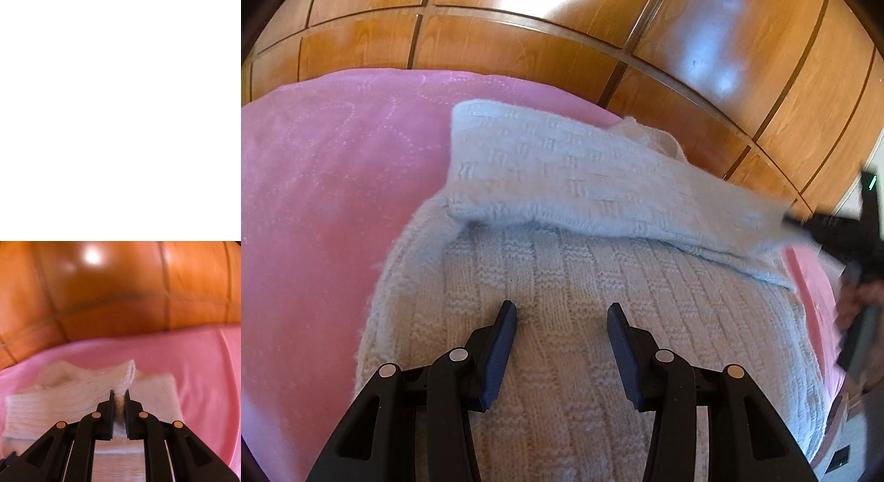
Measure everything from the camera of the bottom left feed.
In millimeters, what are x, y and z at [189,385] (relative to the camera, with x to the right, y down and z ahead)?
(145, 48, 206)

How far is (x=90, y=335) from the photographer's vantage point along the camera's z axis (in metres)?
0.423

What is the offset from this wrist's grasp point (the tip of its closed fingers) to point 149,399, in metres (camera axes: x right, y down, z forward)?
(0.048, 0.017, 0.034)

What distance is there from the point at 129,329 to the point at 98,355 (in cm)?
17.1

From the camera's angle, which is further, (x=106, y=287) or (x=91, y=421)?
(x=106, y=287)

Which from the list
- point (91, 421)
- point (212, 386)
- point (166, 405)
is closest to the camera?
point (91, 421)

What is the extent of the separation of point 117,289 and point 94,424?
0.372m

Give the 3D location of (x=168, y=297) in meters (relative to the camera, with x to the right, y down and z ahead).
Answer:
(0.173, -0.231, 0.342)

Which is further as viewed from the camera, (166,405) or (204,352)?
(204,352)

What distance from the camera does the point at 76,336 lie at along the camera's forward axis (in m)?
0.420

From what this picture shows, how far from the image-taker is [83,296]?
320 millimetres

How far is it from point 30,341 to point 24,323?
0.297 ft

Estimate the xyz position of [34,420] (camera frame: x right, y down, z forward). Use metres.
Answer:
(-0.168, 0.114, 0.154)

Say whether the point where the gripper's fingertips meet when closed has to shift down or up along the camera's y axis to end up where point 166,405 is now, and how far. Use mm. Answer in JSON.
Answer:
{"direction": "down", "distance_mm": 23}

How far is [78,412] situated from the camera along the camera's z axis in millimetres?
162

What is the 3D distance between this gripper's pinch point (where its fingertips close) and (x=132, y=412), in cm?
4.9

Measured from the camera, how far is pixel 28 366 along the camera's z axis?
362 mm

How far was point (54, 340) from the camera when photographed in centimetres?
41.5

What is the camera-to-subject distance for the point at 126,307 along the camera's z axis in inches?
14.36

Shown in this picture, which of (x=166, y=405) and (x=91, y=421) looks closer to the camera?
(x=91, y=421)

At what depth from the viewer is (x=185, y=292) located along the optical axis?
12.74 inches

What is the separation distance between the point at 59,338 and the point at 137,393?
0.392 m

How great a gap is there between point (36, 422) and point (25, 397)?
3.19 inches

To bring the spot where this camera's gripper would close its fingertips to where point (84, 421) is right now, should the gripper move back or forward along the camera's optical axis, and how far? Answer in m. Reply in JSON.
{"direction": "back", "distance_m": 0.061}

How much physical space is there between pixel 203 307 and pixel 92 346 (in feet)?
1.621

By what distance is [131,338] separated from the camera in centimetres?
36.3

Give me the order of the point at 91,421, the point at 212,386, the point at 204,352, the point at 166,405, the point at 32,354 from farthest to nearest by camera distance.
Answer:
the point at 32,354 > the point at 204,352 > the point at 212,386 > the point at 166,405 > the point at 91,421
